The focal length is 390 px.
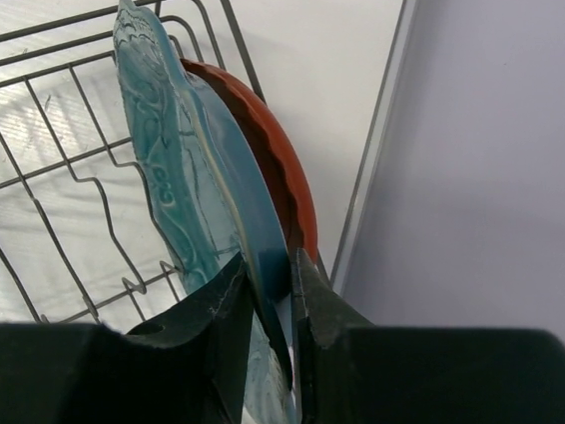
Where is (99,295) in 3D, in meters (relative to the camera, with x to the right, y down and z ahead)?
(-0.154, 0.070, 0.330)

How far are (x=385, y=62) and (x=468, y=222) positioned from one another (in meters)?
0.174

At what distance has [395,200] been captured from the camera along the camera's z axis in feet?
1.253

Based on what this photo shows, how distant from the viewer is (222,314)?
83mm

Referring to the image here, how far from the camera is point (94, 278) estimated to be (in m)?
0.327

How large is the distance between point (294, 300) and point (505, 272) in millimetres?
209

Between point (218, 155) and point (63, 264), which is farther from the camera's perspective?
point (63, 264)

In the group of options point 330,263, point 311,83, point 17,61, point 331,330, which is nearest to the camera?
point 331,330

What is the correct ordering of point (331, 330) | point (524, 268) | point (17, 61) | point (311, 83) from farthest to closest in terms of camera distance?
point (311, 83) → point (17, 61) → point (524, 268) → point (331, 330)

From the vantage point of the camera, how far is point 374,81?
367 mm

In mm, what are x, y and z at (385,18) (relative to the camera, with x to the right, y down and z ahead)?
(96, -180, 359)

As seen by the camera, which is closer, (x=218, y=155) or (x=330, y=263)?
(x=218, y=155)

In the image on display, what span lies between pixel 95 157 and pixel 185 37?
12.1 centimetres

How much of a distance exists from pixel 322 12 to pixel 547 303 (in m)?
0.285

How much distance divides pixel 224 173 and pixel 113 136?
23.2cm

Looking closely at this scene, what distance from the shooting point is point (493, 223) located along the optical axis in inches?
10.43

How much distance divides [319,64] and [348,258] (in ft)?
0.617

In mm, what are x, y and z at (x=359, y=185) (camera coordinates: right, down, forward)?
(76, -26, 386)

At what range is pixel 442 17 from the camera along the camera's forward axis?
36.5 centimetres

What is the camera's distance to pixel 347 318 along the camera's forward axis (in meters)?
0.082

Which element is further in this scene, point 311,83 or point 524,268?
point 311,83

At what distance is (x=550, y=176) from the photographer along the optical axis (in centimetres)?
23.2

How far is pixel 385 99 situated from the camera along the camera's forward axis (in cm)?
38.5
